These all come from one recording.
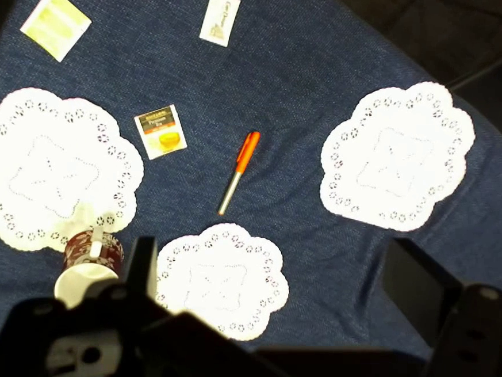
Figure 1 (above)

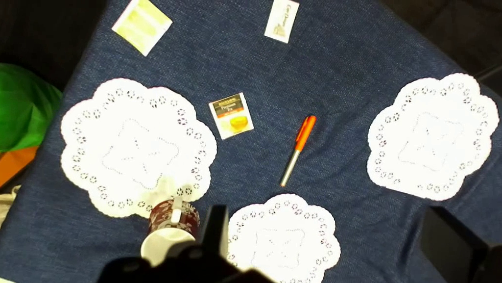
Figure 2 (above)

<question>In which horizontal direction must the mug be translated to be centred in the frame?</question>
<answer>right</answer>
